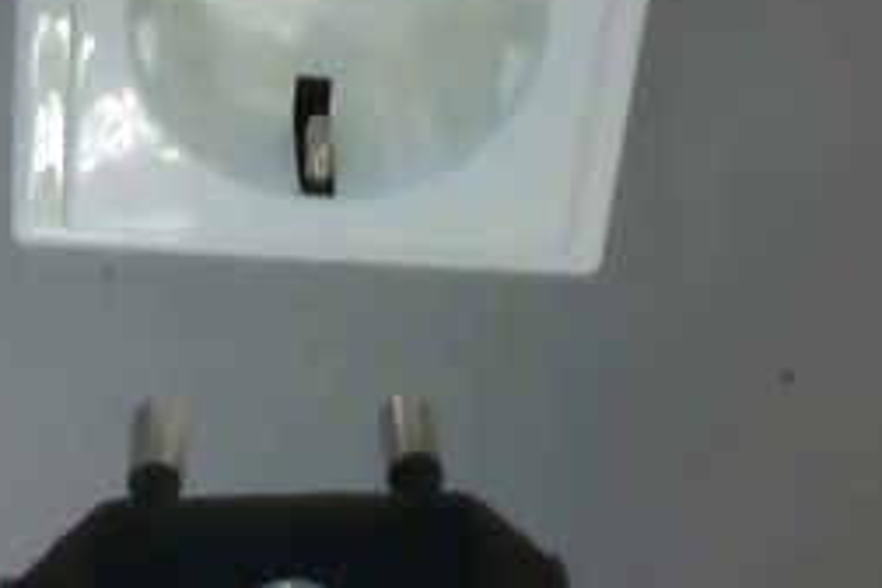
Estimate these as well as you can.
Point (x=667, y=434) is 0 millimeters above the tabletop.
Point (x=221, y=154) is 49 millimeters above the tabletop.
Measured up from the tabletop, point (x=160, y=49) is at 47 millimeters.
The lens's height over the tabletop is 232 millimeters.
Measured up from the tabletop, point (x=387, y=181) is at 49 millimeters.
